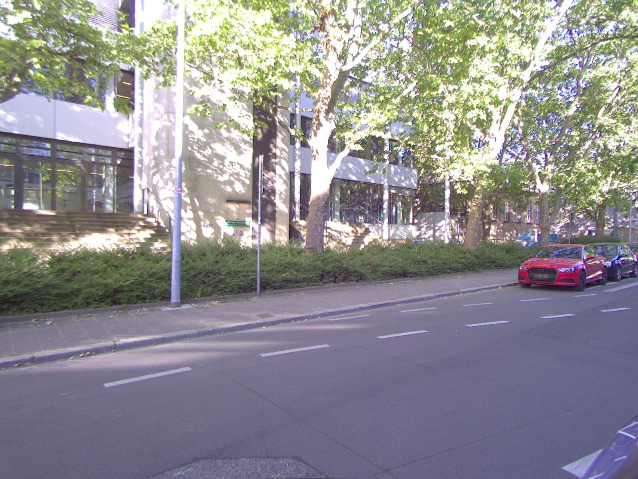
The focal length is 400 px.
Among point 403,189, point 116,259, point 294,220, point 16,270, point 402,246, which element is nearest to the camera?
point 16,270

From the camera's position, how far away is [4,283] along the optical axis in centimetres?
654

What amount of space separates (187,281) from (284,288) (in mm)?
2349

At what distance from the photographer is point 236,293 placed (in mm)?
9055

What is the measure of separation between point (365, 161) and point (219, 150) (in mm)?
15389

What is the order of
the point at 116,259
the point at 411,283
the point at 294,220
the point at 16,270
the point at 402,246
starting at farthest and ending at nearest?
the point at 294,220 > the point at 402,246 > the point at 411,283 > the point at 116,259 > the point at 16,270

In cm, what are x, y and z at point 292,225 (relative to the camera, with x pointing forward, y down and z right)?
(2118, -72, -144)

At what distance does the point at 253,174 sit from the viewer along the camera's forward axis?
18544 millimetres

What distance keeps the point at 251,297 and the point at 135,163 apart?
10019 mm

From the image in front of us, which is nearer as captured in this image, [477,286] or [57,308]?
[57,308]

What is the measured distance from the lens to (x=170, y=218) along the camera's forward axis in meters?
14.3

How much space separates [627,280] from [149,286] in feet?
53.6

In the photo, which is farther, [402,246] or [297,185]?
[297,185]

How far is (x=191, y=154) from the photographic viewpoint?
1656 centimetres

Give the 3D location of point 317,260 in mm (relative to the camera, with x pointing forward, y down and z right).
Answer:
(10977, 571, -50)

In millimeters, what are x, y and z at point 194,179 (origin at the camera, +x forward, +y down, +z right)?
(16629, -2432, -5278)

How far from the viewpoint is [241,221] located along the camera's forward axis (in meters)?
18.1

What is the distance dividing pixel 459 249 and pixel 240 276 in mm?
10796

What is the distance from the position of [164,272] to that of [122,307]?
4.11 feet

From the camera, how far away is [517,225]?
5382 centimetres

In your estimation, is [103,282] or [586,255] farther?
[586,255]

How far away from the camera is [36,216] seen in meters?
13.5

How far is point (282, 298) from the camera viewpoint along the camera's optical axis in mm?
9040
